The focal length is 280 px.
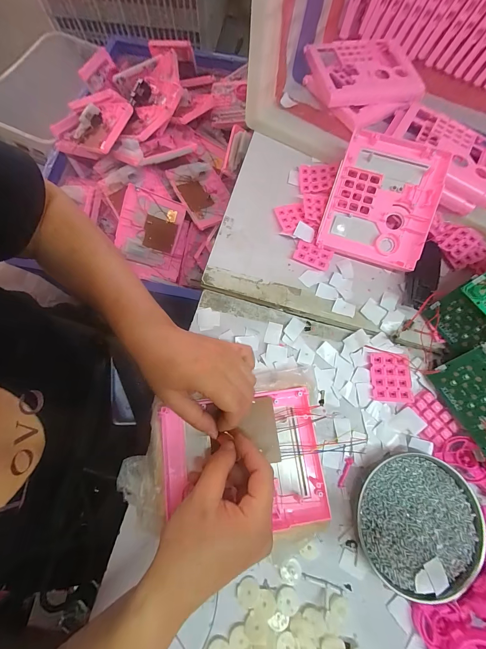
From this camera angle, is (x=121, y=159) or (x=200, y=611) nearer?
(x=200, y=611)

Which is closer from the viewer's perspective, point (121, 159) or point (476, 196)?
point (476, 196)

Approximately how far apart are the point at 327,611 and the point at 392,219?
470 millimetres

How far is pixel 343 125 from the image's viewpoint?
1.493ft

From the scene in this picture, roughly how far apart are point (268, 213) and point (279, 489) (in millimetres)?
361

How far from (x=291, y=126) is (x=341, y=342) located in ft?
1.182

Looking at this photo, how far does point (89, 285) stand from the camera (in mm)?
297

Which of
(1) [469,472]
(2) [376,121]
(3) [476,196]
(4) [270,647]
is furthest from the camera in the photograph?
(2) [376,121]

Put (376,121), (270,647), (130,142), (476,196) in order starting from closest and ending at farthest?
1. (270,647)
2. (476,196)
3. (376,121)
4. (130,142)

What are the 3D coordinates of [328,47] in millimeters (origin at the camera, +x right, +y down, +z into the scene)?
(138, -447, 459)

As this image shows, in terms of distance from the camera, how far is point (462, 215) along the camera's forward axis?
40.9cm

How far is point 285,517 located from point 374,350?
222mm

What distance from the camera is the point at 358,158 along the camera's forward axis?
1.280 feet

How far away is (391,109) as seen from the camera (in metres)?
0.452

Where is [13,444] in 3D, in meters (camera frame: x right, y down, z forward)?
(-0.176, 0.092, 0.217)

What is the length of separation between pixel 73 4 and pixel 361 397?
2.045 metres

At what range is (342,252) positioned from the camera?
392 millimetres

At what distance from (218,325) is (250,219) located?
6.56 inches

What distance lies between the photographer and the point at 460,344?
13.82 inches

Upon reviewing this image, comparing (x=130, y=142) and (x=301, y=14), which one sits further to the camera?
(x=130, y=142)

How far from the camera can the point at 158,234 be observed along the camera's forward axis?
679 millimetres

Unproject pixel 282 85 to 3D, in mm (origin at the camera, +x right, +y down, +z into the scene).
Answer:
(63, -377, 449)

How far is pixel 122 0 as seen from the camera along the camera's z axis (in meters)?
1.266
